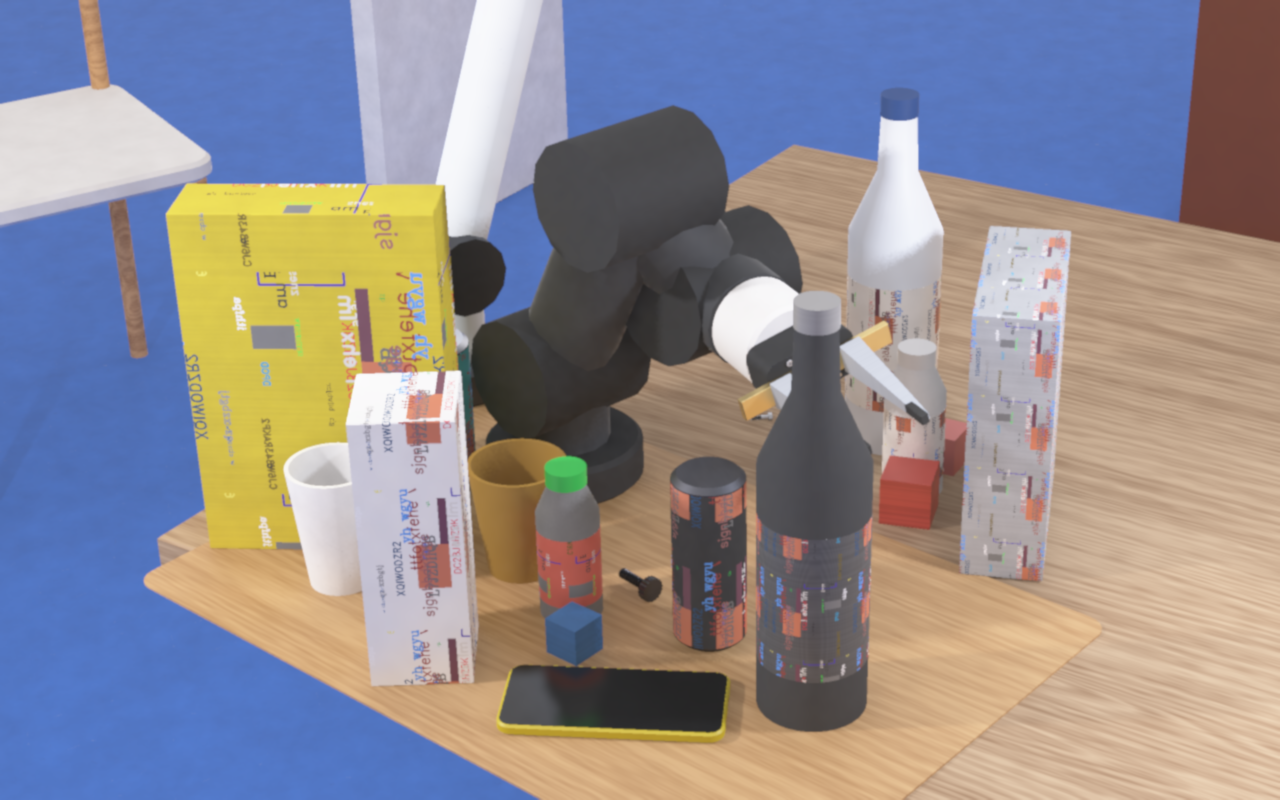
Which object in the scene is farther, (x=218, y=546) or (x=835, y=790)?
(x=218, y=546)

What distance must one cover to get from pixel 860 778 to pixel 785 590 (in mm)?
131

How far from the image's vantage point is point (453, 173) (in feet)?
6.004

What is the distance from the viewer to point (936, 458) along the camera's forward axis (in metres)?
1.726

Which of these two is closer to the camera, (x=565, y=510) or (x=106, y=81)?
(x=565, y=510)

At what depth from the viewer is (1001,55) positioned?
4821 mm

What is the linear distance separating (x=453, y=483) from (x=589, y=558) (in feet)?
0.514

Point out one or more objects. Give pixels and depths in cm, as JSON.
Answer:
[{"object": "bottle", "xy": [568, 539], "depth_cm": 155.2}, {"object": "cup", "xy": [510, 503], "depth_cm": 159.6}]

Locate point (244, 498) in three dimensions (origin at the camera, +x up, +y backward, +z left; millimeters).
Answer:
(-76, -1672, 303)

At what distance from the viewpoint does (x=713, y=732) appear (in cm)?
145.2

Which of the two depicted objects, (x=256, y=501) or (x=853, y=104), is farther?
(x=853, y=104)

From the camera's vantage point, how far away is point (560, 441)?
1735mm

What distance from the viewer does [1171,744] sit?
4.738 ft

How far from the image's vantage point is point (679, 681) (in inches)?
59.26

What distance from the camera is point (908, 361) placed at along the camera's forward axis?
5.553 feet

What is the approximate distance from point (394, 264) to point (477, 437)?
307 millimetres

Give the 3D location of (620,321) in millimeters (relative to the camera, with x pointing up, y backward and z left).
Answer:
(60, -1669, 15)

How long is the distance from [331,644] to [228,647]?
1.272 meters
